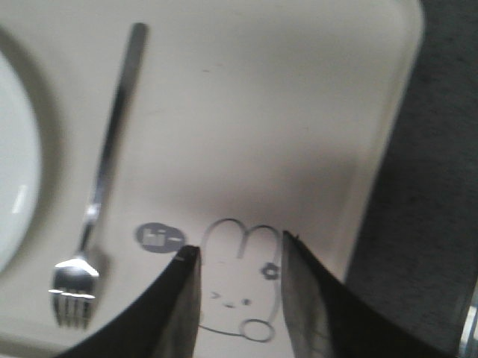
So if I just push forward from here, do I pass within 40 mm of the utensil near (75, 277)? -> Nope.
Is the plate near (20, 156) inside 350 mm of the manipulator's finger tips? -> Yep.
Along the direction of approach, how far does the utensil near (75, 277) lie ahead of the tips? -> 74 mm.
